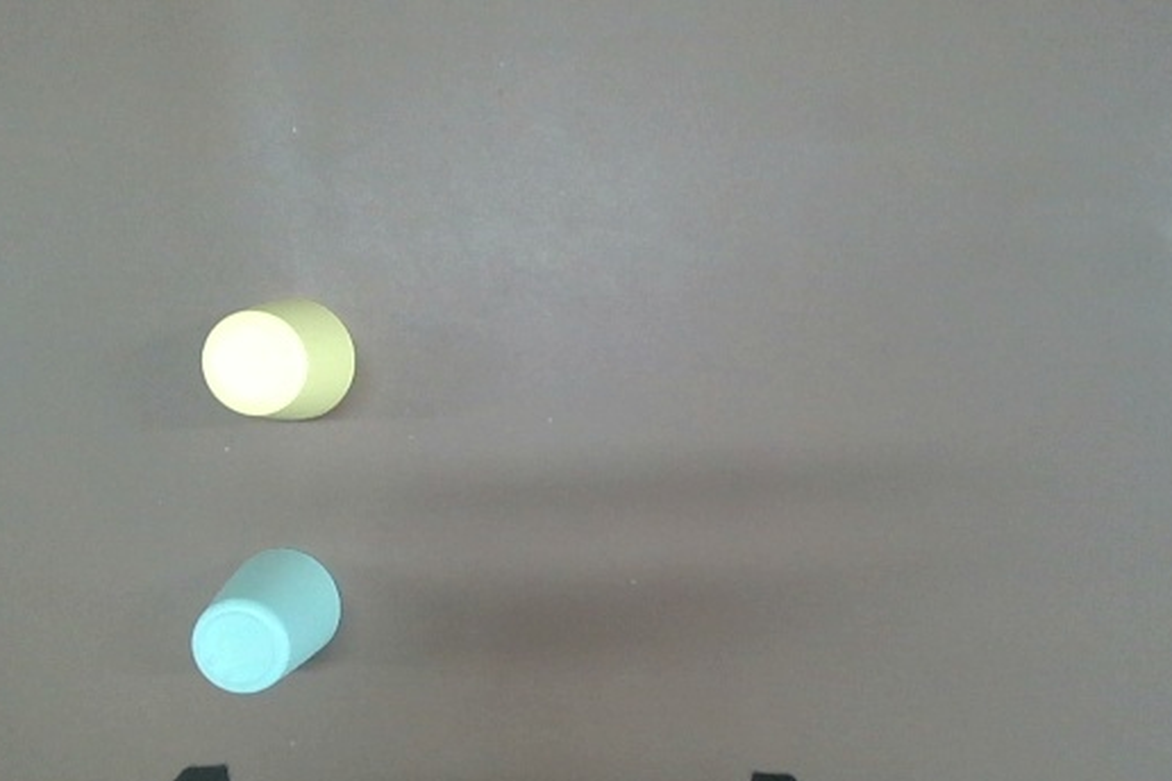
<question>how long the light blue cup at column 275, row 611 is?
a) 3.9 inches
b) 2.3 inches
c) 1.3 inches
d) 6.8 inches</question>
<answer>a)</answer>
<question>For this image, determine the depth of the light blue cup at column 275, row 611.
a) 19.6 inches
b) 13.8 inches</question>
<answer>a)</answer>
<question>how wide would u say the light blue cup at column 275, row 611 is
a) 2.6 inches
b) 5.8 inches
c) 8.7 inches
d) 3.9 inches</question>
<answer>a)</answer>
